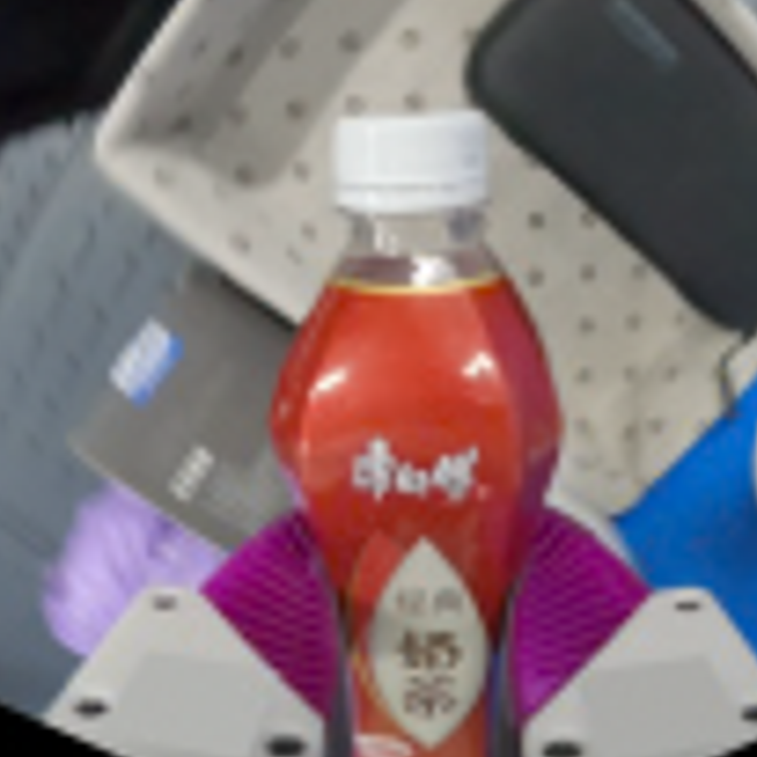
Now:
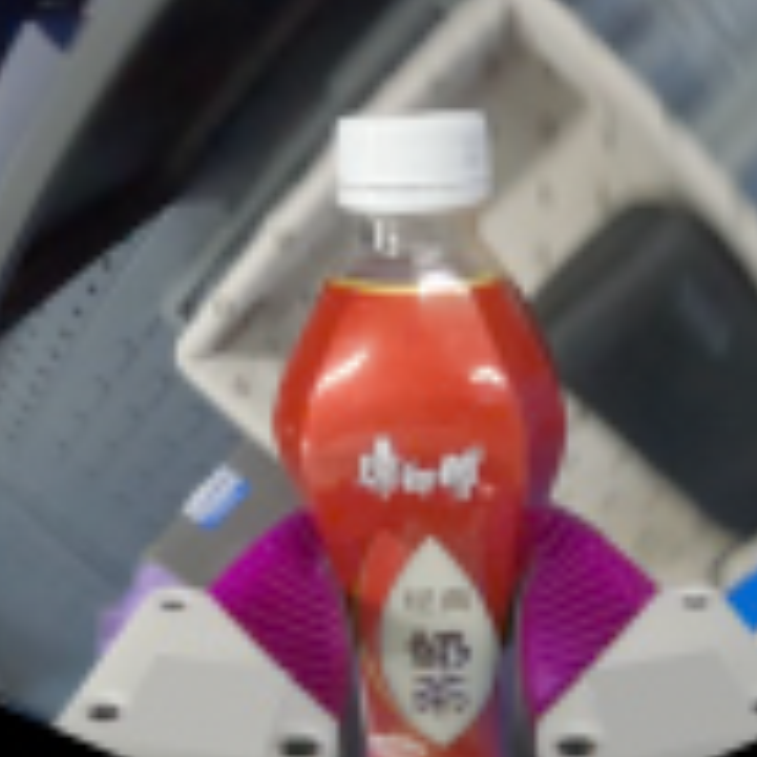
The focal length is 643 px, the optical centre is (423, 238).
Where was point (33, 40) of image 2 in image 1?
out of view
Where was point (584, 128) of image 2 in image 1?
out of view
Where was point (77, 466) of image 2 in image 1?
[18, 438]
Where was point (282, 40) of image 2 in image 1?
out of view
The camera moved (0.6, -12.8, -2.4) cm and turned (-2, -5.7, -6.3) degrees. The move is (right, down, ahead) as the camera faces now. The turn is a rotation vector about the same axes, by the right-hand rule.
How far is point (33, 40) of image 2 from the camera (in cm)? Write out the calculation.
In image 1: out of view, so can't triangulate
Estimated depth ≈ 27.8 cm
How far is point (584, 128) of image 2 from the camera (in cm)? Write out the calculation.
In image 1: out of view, so can't triangulate
Estimated depth ≈ 33.4 cm
